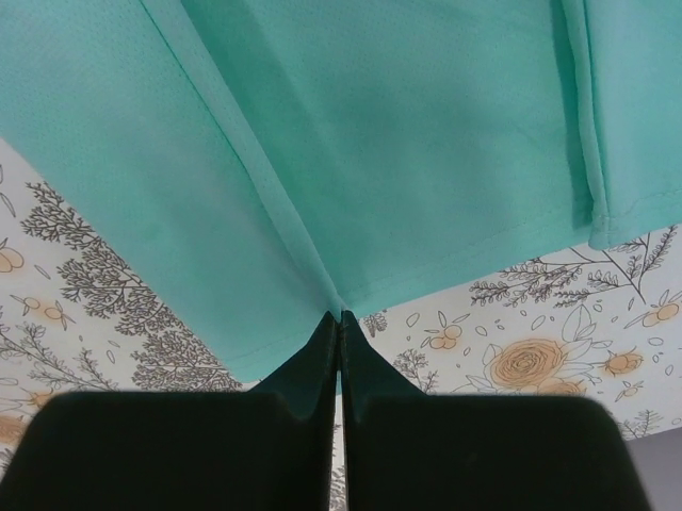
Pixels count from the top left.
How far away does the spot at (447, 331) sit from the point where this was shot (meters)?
0.203 m.

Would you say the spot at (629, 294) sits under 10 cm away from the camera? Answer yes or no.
No.

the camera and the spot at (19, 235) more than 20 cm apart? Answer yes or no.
No.

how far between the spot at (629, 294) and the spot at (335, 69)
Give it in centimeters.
17.2 cm.

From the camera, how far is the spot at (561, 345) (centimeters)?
21.4 cm.

